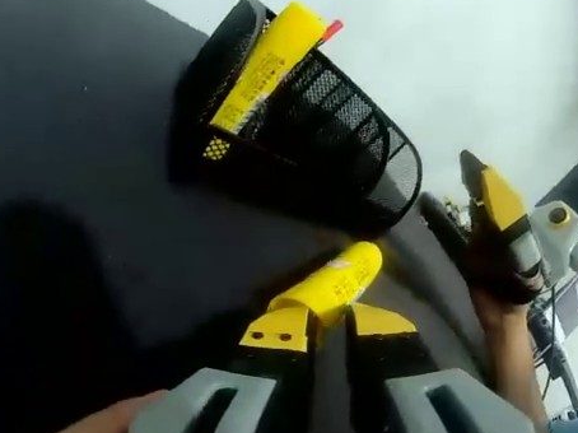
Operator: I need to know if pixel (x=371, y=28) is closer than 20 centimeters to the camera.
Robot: No.
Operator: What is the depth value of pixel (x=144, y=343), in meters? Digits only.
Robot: 0.075
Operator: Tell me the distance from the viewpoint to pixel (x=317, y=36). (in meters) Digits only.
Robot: 0.122
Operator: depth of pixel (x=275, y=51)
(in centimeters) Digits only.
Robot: 12.5
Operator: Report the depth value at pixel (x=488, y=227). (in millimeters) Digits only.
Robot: 200
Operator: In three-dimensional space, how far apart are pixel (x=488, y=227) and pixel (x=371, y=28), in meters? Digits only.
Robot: 0.503
